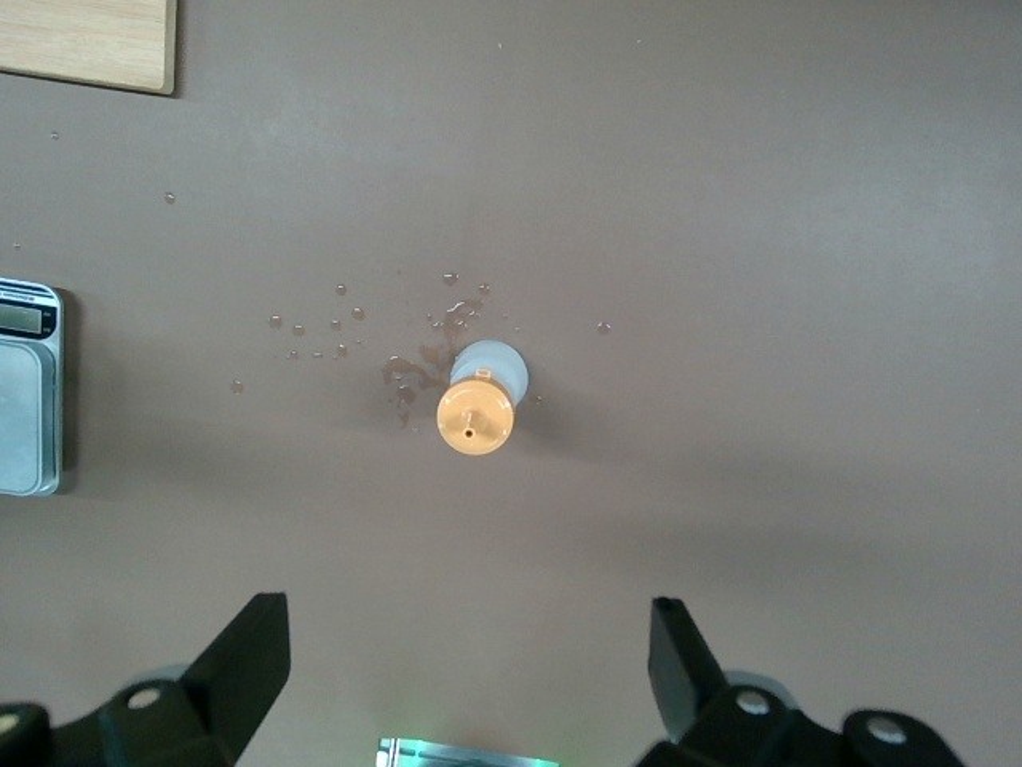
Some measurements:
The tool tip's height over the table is 42.1 cm.
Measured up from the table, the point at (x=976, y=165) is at 0.0 cm.
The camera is 57.0 cm above the table.
